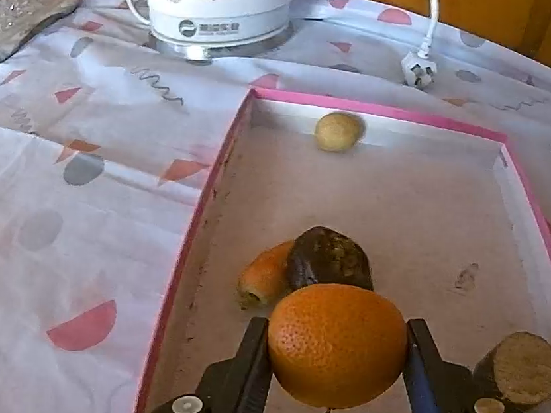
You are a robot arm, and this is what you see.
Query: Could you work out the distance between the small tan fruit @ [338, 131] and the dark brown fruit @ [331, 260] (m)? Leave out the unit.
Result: 0.114
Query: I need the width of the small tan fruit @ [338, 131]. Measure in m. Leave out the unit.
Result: 0.035
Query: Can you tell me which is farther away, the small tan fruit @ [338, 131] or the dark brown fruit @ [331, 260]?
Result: small tan fruit
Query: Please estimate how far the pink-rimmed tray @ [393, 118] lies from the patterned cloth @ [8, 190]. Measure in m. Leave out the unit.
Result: 0.270
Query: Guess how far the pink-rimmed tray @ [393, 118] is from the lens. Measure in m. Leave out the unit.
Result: 0.273
